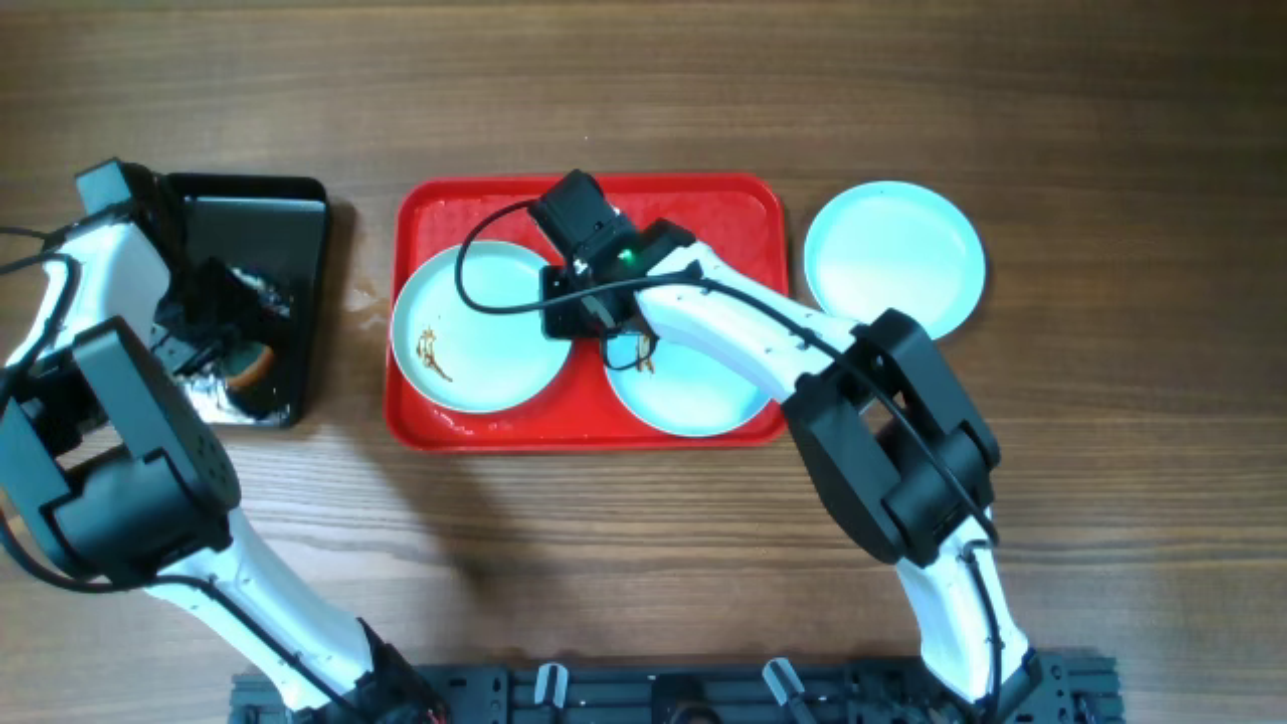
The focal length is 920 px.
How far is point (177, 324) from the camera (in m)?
0.777
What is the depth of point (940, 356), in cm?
51.8
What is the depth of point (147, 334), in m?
0.588
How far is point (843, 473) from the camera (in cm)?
50.3
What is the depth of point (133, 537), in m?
0.501
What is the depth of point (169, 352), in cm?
82.2
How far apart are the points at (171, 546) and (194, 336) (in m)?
0.322
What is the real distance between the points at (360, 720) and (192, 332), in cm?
36.4
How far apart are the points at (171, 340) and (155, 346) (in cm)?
1.4
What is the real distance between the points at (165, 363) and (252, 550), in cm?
32.1
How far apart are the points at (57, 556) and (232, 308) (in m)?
0.388
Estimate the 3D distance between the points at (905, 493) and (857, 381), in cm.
7.0
